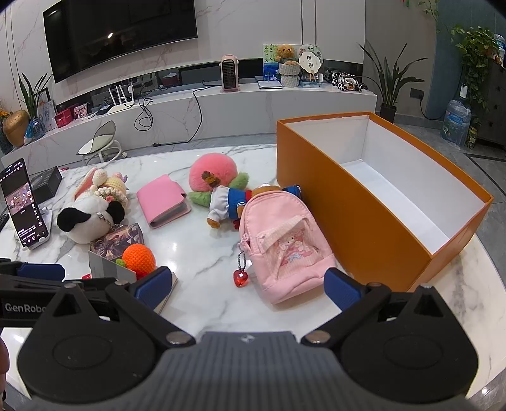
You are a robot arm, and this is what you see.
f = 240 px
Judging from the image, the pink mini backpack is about 4.8 inches long.
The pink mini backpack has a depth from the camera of 9.9 inches.
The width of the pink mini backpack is 3.3 inches.
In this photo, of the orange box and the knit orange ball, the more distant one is the orange box.
